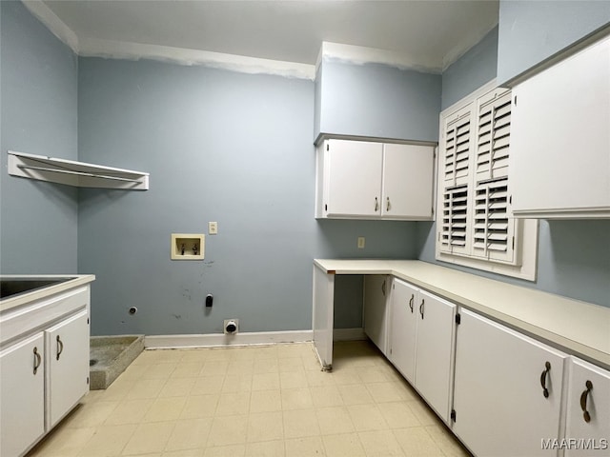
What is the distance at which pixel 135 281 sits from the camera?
232 cm

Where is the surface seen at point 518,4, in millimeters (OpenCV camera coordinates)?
(1081, -1139, 1238)

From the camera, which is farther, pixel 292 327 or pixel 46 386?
pixel 292 327

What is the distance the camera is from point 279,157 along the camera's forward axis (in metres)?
2.48

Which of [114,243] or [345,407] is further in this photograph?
[114,243]

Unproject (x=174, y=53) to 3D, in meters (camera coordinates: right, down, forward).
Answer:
(-1.22, -1.65, 2.29)

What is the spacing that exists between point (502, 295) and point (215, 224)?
227 centimetres

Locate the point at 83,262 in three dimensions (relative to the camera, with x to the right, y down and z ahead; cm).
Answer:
(-205, 31, 225)

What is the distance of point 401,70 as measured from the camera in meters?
2.29

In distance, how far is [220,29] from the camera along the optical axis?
2043 mm

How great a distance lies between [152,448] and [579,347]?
1961 mm

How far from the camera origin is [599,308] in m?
1.14

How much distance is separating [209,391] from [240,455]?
618 mm

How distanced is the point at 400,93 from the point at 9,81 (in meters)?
2.96

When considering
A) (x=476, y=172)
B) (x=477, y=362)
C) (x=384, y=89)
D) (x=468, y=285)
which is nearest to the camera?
(x=477, y=362)

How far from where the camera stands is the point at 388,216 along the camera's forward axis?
7.80ft

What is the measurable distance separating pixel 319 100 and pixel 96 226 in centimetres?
237

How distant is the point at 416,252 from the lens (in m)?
2.71

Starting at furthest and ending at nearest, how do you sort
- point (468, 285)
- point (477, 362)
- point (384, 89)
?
point (384, 89) → point (468, 285) → point (477, 362)

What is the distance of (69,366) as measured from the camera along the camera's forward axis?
1430mm

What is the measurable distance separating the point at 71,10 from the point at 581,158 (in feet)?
11.2

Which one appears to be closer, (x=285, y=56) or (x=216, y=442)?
(x=216, y=442)

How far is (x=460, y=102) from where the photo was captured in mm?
2090
